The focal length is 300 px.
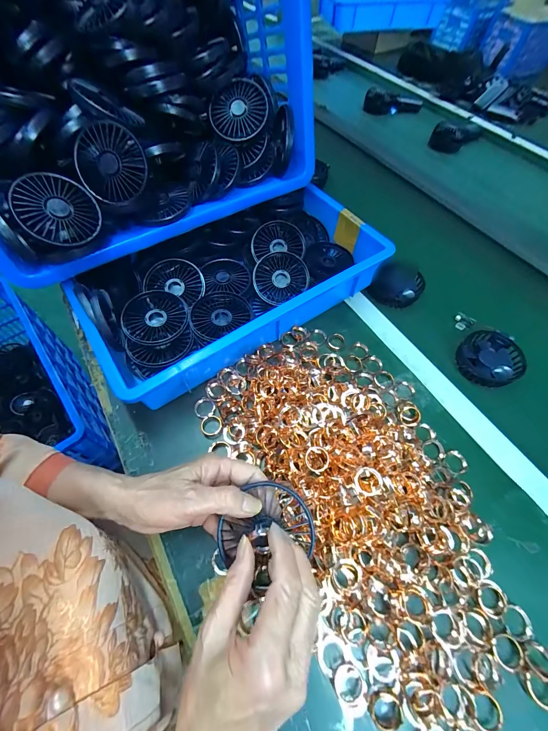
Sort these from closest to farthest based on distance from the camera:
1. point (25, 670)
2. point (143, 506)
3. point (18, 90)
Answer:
point (25, 670) < point (143, 506) < point (18, 90)

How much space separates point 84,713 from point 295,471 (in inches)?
8.85

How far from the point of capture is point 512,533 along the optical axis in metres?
0.33

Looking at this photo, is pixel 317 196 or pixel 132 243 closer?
pixel 132 243

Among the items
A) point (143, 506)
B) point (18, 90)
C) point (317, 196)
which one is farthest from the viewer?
point (317, 196)

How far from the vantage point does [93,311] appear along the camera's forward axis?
370 millimetres

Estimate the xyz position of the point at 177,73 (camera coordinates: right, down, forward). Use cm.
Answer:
(-12.9, -39.1, 39.6)

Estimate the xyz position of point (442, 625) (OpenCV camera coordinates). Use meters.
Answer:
(0.165, 0.255, 0.291)

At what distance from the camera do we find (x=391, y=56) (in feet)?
4.04

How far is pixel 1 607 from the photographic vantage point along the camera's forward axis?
175 millimetres

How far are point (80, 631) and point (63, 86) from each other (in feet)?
1.82

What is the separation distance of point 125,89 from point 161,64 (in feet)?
0.18

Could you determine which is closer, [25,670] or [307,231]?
[25,670]

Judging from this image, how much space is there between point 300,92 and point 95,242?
0.35 m

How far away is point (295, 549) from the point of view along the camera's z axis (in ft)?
0.75

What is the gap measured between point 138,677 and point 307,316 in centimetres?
40.8

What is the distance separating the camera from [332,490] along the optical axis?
31.5 centimetres

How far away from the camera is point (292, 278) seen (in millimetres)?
478

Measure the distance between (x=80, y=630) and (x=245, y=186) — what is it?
0.54 m

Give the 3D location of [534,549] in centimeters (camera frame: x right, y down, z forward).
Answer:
(28.4, 20.0, 32.3)

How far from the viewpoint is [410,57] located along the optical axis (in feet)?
3.59

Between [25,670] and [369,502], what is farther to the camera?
[369,502]

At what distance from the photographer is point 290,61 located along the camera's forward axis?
0.41 m
